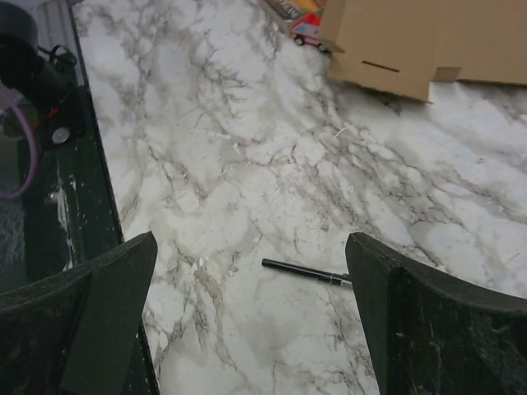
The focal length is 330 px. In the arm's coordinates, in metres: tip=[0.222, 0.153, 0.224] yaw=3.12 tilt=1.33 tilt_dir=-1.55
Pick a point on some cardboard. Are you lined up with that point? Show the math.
Cardboard: pixel (394, 45)
Going straight down, the gripper lands at: (291, 302)
Error right in the image ≈ 0.155 m
Error up in the image ≈ 0.319 m
Image right, in the arm's axes = (cos(yaw), sin(yaw)) = (cos(3.12), sin(3.12)) = (-1.000, 0.022)
Image up, in the arm's axes = (-sin(yaw), cos(yaw)) = (-0.022, -1.000)
Move = error right × image right + error up × image up = 0.155 × (-1.000, 0.022) + 0.319 × (-0.022, -1.000) = (-0.162, -0.316) m
Target = tip + move = (0.222, 0.153) + (-0.162, -0.316) = (0.060, -0.163) m
Length of the move = √((-0.162)² + (-0.316)²) = 0.355 m
Lined up (within 0.02 m)? 0.355 ≥ 0.02, so no
